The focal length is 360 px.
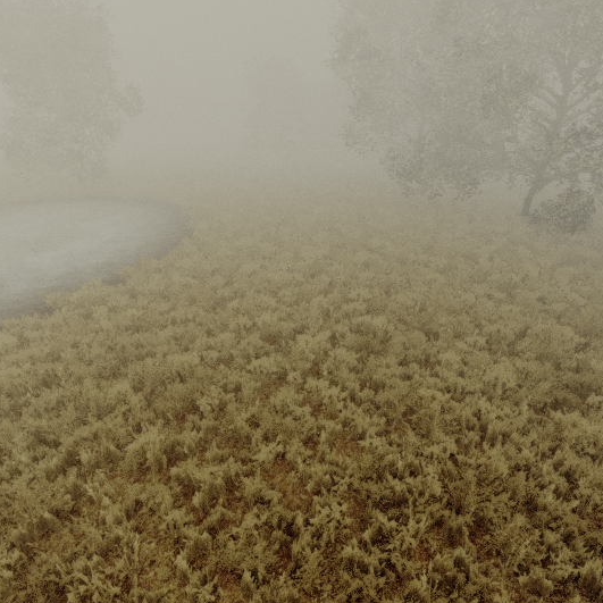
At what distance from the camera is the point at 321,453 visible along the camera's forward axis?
5971 millimetres

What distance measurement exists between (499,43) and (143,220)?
1968cm

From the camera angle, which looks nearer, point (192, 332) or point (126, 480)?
point (126, 480)

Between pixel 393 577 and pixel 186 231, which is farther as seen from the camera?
pixel 186 231

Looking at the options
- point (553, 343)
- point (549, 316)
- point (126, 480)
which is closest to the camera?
point (126, 480)

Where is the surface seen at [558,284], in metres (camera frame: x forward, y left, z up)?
(12.35, -8.74, 0.59)

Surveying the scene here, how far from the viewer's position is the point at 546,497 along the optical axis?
16.4 feet

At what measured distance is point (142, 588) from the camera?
4.20 metres

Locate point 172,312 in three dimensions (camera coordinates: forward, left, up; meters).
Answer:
(9.55, 3.40, -0.29)

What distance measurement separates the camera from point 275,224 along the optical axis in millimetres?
18383

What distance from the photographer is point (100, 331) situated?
28.9 feet

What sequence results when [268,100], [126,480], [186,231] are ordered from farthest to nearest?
[268,100] → [186,231] → [126,480]

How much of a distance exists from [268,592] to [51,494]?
2.97 m

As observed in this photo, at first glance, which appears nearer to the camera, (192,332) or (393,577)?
(393,577)

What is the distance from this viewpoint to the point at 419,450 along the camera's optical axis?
18.8 ft

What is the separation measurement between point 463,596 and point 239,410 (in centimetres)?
385

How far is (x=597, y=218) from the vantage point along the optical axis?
844 inches

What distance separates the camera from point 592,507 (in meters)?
5.09
